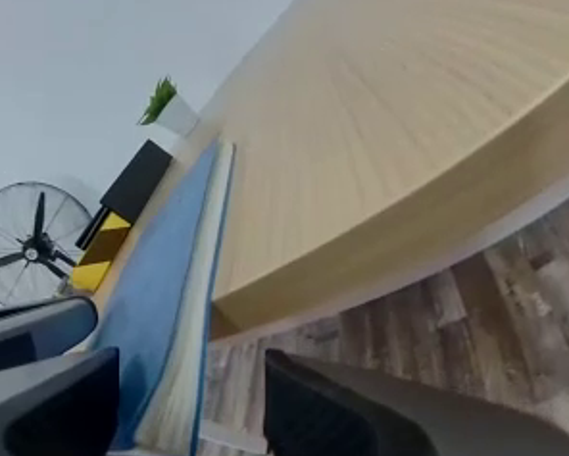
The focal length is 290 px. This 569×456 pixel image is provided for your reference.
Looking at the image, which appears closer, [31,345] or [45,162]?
[31,345]

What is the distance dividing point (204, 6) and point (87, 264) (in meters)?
0.866

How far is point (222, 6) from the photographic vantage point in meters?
0.771

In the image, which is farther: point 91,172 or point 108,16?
point 91,172

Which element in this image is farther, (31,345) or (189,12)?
(189,12)

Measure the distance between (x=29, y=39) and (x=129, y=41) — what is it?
18.87 inches

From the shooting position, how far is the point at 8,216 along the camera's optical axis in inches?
41.38

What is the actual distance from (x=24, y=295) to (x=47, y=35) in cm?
134.2

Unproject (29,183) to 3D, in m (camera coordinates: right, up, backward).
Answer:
(-1.250, 0.217, -1.075)

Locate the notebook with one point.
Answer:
(158, 289)

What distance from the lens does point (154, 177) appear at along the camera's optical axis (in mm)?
578

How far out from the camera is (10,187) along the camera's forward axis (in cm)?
101.9

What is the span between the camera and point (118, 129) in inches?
41.80

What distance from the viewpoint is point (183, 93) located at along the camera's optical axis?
970 millimetres

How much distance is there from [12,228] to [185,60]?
124.4cm

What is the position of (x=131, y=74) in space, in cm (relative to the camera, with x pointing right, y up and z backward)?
(-54.5, 58.8, -90.1)

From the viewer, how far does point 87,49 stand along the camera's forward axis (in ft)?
2.655

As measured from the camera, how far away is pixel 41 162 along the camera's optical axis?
3.816ft
